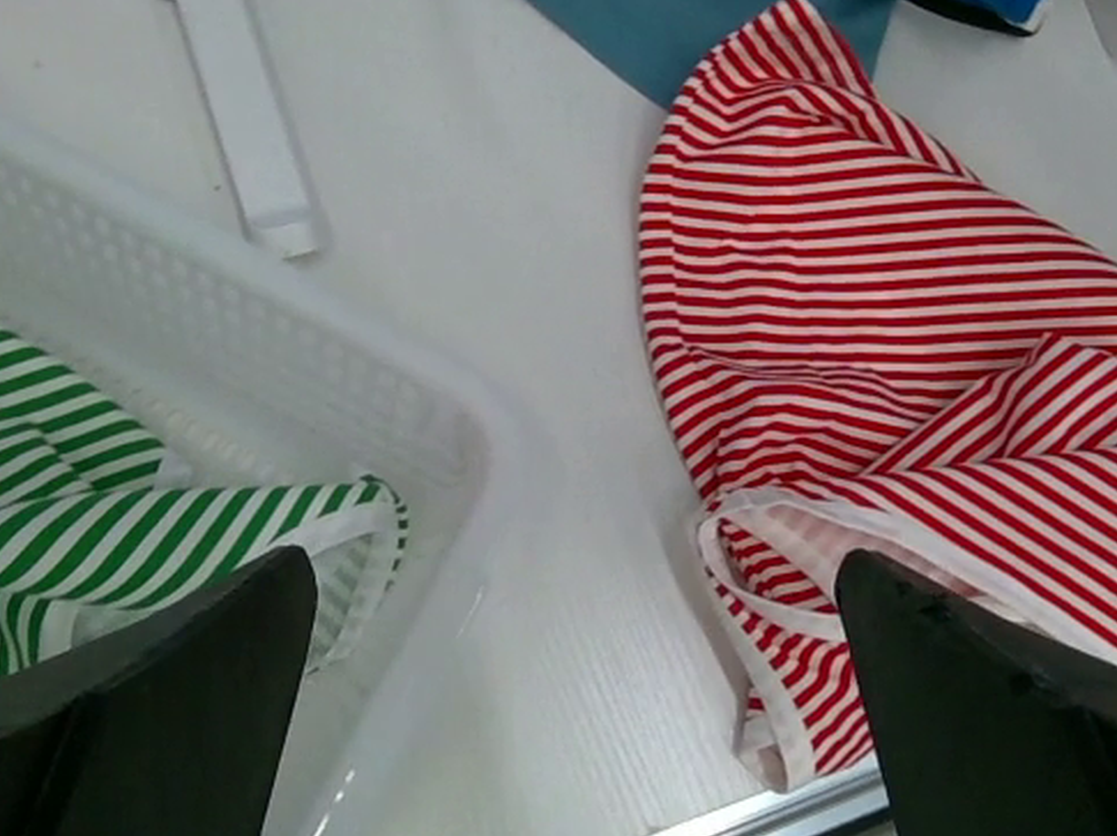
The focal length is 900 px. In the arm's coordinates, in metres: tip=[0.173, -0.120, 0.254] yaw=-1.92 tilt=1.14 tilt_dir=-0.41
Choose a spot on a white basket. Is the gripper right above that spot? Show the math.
White basket: at (247, 362)
Spot straight below the gripper: (507, 659)
Error right in the image ≈ -0.107 m
Error up in the image ≈ 0.106 m
Image right, in the arm's axes = (cos(yaw), sin(yaw)) = (cos(-1.92), sin(-1.92)) = (-0.342, -0.940)
Image up, in the arm's axes = (-sin(yaw), cos(yaw)) = (0.940, -0.342)
Move = error right × image right + error up × image up = -0.107 × (-0.342, -0.940) + 0.106 × (0.940, -0.342) = (0.136, 0.064) m
New position = tip + move = (0.173, -0.120) + (0.136, 0.064) = (0.309, -0.056) m
Length of the move = √(0.136² + 0.064²) = 0.150 m
Lined up (within 0.02 m)? 0.150 ≥ 0.02, so no
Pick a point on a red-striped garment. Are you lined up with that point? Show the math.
Red-striped garment: at (901, 367)
Spot straight below the gripper: (507, 659)
Error right in the image ≈ 0.188 m
Error up in the image ≈ 0.145 m
Image right, in the arm's axes = (cos(yaw), sin(yaw)) = (cos(-1.92), sin(-1.92)) = (-0.342, -0.940)
Image up, in the arm's axes = (-sin(yaw), cos(yaw)) = (0.940, -0.342)
Move = error right × image right + error up × image up = 0.188 × (-0.342, -0.940) + 0.145 × (0.940, -0.342) = (0.072, -0.226) m
New position = tip + move = (0.173, -0.120) + (0.072, -0.226) = (0.245, -0.346) m
Length of the move = √(0.072² + (-0.226)²) = 0.237 m
Lined up (within 0.02 m)? 0.237 ≥ 0.02, so no
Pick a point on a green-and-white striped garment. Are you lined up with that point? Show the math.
Green-and-white striped garment: at (21, 533)
Spot straight below the gripper: (507, 659)
Error right in the image ≈ -0.161 m
Error up in the image ≈ 0.031 m
Image right, in the arm's axes = (cos(yaw), sin(yaw)) = (cos(-1.92), sin(-1.92)) = (-0.342, -0.940)
Image up, in the arm's axes = (-sin(yaw), cos(yaw)) = (0.940, -0.342)
Move = error right × image right + error up × image up = -0.161 × (-0.342, -0.940) + 0.031 × (0.940, -0.342) = (0.084, 0.141) m
New position = tip + move = (0.173, -0.120) + (0.084, 0.141) = (0.257, 0.021) m
Length of the move = √(0.084² + 0.141²) = 0.164 m
Lined up (within 0.02 m)? 0.164 ≥ 0.02, so no
